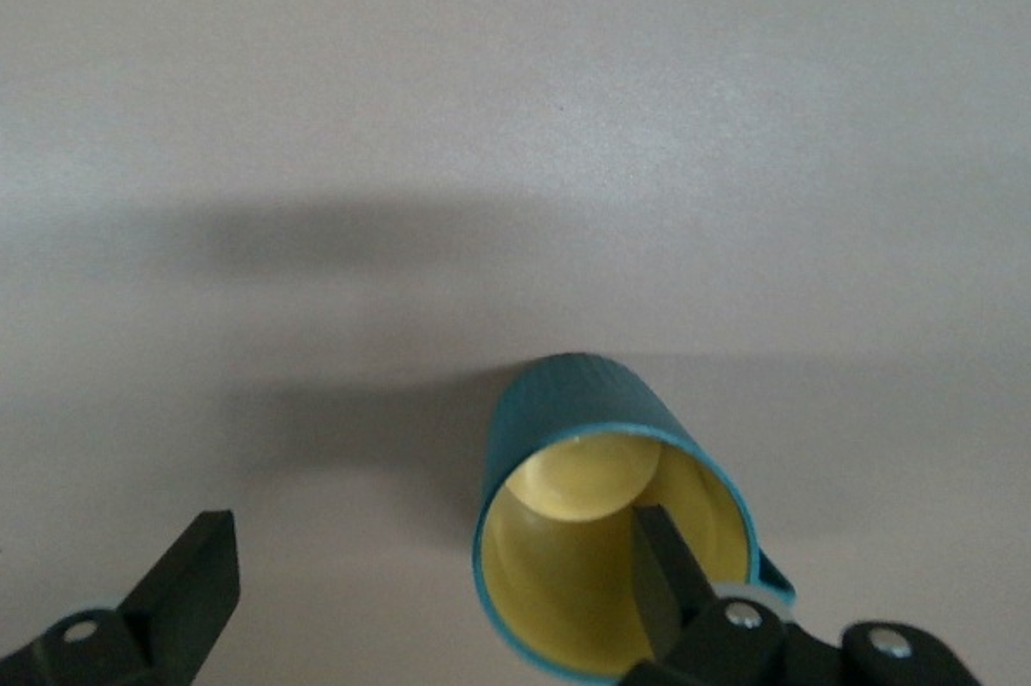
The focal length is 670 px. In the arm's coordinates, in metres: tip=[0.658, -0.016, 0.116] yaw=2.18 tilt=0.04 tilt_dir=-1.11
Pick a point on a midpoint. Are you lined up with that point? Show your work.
Midpoint: pixel (432, 546)
Going straight down, the gripper lands at: (463, 387)
Offset right in the picture ≈ -0.015 m
Offset up in the picture ≈ -0.071 m
Picture right, in the arm's axes = (cos(yaw), sin(yaw)) = (cos(2.18), sin(2.18)) = (-0.572, 0.820)
Picture up, in the arm's axes = (-sin(yaw), cos(yaw)) = (-0.820, -0.572)
Move = offset right × picture right + offset up × picture up = -0.015 × (-0.572, 0.820) + (-0.071) × (-0.820, -0.572) = (0.067, 0.028) m
New position = tip + move = (0.658, -0.016) + (0.067, 0.028) = (0.725, 0.012) m
Length of the move = √(0.067² + 0.028²) = 0.073 m
Lined up (within 0.02 m)? 0.073 ≥ 0.02, so no
